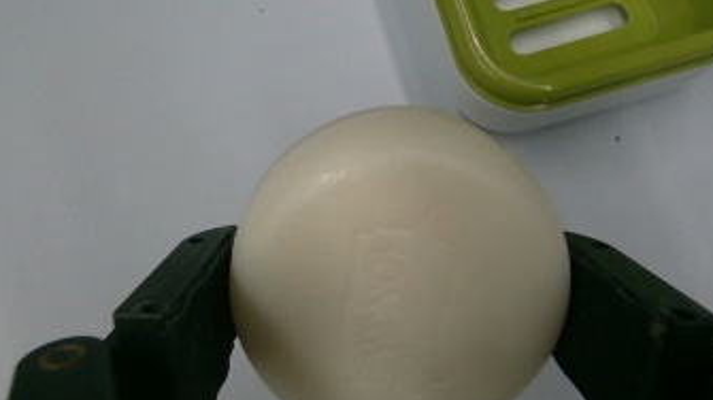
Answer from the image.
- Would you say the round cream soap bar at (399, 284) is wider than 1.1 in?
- yes
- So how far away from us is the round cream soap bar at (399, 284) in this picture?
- approx. 7.5 cm
